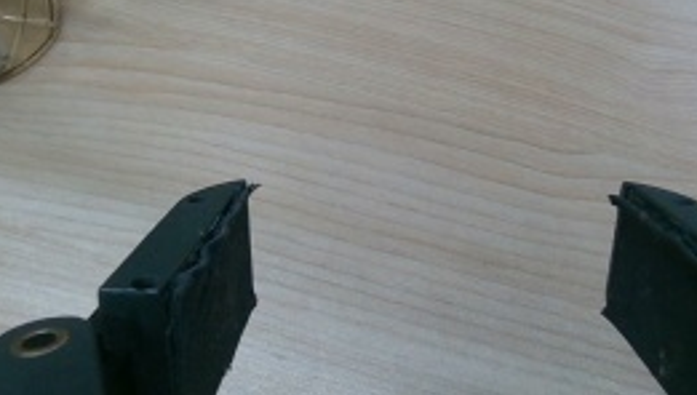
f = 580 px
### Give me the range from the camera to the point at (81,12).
24.4 centimeters

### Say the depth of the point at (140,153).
20.0 centimeters

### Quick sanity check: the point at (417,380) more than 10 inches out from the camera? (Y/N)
N

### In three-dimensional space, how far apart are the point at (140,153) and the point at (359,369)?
10.5 centimeters

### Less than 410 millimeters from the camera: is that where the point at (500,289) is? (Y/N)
Y

